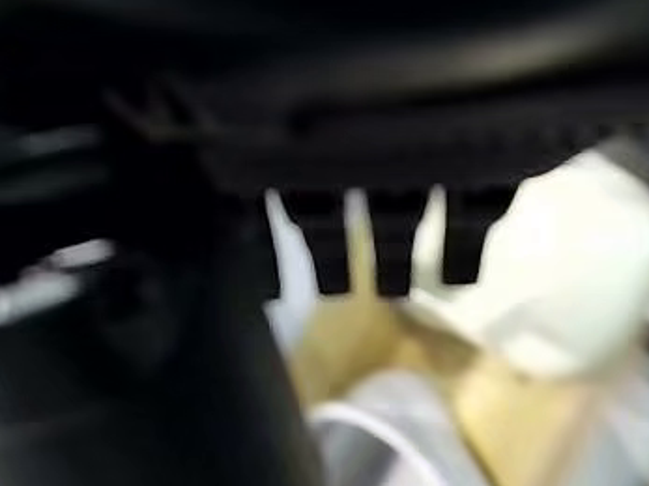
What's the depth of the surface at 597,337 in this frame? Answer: about 208 millimetres
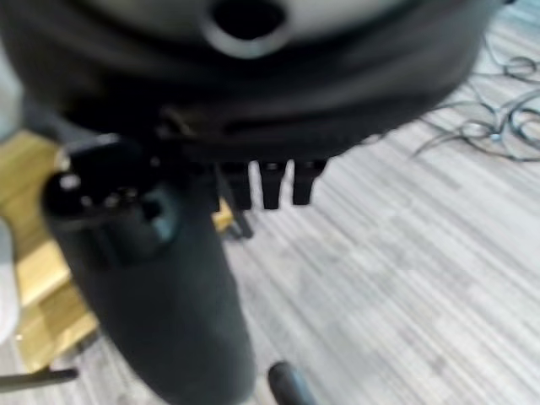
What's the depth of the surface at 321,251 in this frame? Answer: about 623 millimetres
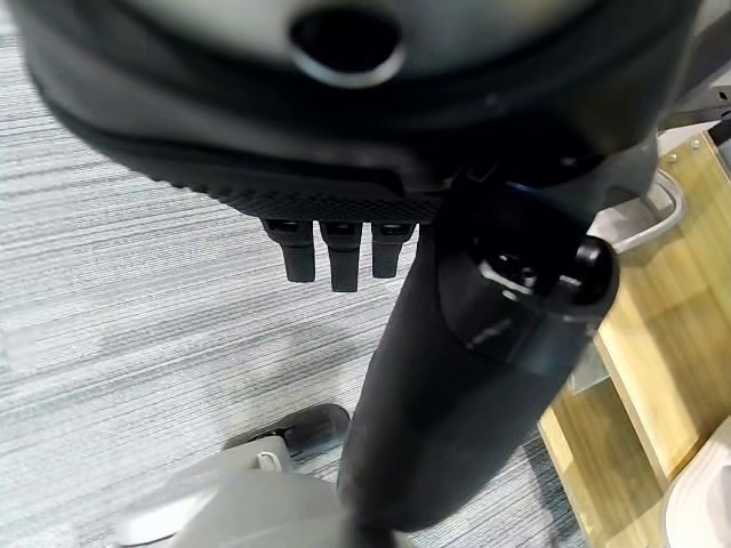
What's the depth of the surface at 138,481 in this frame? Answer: about 478 millimetres
